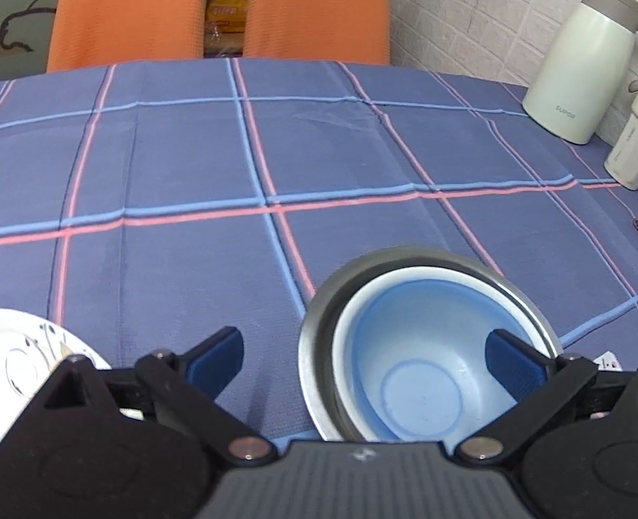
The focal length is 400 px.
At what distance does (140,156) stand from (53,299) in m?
0.147

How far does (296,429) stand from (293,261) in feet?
0.364

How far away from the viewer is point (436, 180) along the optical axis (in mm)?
348

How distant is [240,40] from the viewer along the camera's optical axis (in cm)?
102.6

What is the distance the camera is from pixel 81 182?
0.877ft

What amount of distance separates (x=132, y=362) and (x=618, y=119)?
0.732 metres

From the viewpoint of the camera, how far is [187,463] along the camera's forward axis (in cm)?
5.7

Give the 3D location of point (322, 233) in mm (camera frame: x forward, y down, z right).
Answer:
(278, -18, 2)

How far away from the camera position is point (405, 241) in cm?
28.7

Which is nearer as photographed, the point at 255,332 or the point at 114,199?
the point at 255,332

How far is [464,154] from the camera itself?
391 millimetres

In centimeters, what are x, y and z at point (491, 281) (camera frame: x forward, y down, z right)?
(20.9, 1.4, 9.8)

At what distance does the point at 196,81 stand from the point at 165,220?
221 millimetres

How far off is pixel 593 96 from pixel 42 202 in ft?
2.196

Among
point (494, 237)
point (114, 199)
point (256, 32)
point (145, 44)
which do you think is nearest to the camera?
point (114, 199)

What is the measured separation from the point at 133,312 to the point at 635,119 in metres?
0.615

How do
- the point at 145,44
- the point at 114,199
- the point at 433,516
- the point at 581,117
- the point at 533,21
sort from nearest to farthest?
the point at 433,516
the point at 114,199
the point at 581,117
the point at 533,21
the point at 145,44

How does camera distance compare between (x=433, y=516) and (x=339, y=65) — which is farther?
(x=339, y=65)

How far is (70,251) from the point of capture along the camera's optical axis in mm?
227

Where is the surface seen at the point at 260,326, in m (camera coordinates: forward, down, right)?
(0.221, 0.038, -0.034)

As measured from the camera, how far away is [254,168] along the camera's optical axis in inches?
12.32

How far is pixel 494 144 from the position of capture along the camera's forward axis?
0.426 m
